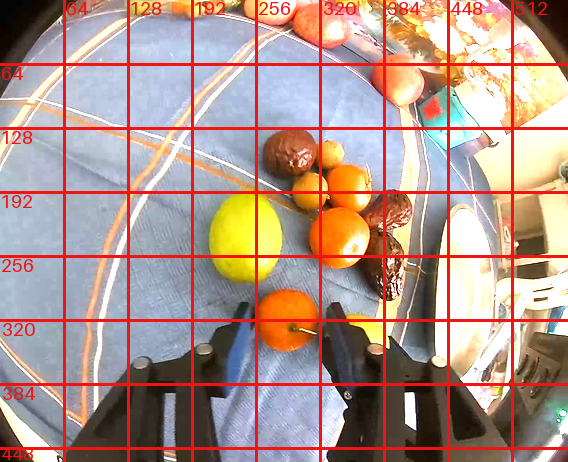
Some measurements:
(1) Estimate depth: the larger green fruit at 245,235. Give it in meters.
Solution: The depth is 0.100 m.
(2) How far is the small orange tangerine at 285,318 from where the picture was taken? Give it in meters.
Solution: About 0.107 m.
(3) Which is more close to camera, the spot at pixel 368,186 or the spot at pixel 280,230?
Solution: The spot at pixel 280,230 is closer.
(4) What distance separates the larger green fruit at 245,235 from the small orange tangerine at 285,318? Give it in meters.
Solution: About 0.046 m apart.
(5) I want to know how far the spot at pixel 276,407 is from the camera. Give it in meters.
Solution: Approximately 0.120 m.
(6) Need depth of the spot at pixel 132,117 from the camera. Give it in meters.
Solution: Roughly 0.105 m from the viewpoint.
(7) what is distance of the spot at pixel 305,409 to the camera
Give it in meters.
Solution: Around 0.127 m.
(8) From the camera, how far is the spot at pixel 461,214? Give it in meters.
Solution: Somewhere near 0.206 m.
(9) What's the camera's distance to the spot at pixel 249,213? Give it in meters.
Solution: It's roughly 0.102 m from the lens.
